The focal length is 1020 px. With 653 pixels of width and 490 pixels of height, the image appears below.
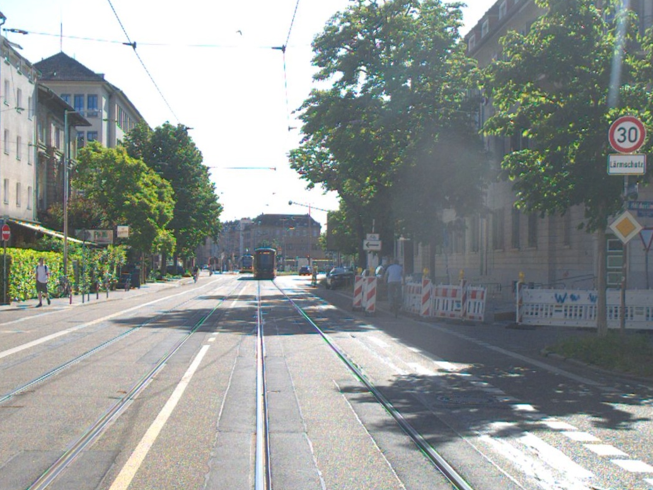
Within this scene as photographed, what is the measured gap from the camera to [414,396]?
12.2 meters

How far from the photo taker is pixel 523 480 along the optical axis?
7489 mm

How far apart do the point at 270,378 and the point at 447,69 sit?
24279mm

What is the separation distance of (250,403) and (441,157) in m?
26.3

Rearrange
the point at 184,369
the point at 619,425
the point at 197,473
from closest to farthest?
1. the point at 197,473
2. the point at 619,425
3. the point at 184,369

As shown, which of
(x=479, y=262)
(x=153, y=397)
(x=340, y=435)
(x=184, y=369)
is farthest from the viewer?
(x=479, y=262)

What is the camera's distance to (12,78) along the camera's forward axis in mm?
62764

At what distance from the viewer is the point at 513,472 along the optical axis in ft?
25.7

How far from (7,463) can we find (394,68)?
35.7m

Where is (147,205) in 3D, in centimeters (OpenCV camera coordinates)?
(-1323, -277, 7501)

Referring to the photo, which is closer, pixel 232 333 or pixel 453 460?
pixel 453 460

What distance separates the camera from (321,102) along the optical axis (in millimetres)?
42567

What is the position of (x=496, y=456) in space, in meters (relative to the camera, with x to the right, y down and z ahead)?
(1.39, 1.66, 8.38)

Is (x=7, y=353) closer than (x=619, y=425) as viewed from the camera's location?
No

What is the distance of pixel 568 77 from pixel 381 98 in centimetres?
2229

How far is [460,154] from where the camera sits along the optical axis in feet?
122

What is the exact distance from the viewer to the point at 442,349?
19.1m

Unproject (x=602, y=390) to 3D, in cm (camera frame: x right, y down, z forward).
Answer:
(362, 181, 1344)

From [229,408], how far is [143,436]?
1888 mm

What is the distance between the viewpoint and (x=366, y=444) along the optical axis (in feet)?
29.1

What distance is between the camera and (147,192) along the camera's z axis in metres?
75.8

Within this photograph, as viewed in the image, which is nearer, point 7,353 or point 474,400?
point 474,400

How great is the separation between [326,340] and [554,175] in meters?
5.61
